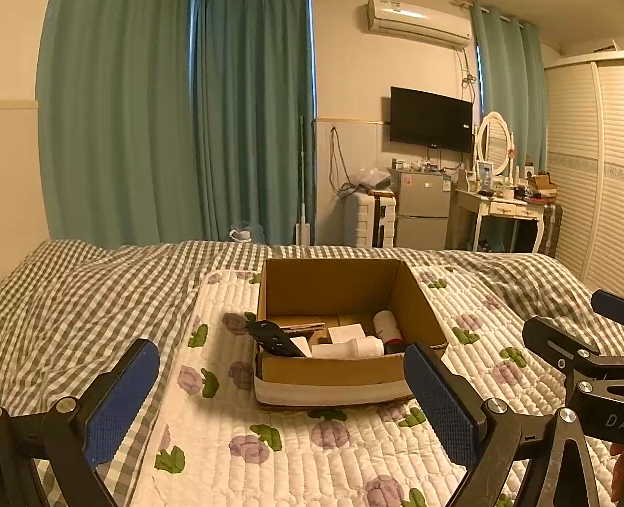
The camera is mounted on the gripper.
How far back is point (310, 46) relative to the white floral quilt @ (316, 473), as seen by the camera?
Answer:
64.8 in
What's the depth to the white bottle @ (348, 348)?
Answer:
14.9 in
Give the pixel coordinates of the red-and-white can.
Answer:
(386, 326)
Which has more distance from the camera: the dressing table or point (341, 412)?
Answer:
the dressing table
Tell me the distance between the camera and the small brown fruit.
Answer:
I can't see the small brown fruit here.
